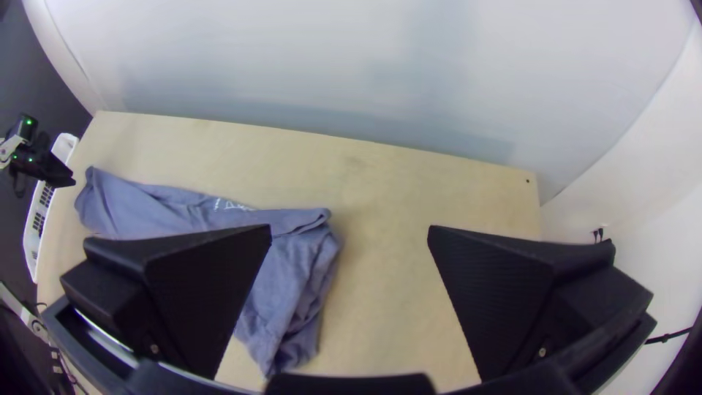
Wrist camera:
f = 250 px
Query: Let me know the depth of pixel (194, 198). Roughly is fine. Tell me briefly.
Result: 0.33 m.
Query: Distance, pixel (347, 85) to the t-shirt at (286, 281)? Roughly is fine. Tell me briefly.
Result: Straight line: 0.35 m.
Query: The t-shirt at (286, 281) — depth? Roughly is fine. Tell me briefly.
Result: Maybe 0.25 m.
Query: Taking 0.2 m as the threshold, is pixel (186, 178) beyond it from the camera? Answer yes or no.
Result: Yes.
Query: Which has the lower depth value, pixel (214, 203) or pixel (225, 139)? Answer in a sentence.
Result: Pixel (214, 203) is nearer the lens.
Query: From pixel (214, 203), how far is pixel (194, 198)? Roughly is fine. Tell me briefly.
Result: About 0.04 m, straight-line.
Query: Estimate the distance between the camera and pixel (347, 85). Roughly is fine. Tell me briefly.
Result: About 0.46 m from the camera.
